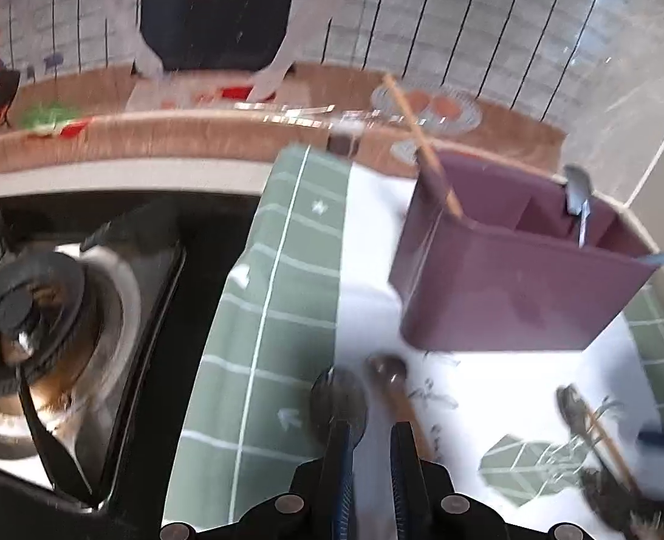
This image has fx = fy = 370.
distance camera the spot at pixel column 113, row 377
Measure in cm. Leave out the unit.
18.8
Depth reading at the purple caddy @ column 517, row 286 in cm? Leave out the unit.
20.2
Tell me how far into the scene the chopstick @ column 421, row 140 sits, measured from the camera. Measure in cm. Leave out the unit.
22.1
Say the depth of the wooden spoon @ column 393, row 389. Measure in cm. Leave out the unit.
22.1
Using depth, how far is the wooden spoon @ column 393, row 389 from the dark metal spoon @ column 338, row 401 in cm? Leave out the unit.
3.7
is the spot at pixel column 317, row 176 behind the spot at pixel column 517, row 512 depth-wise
yes
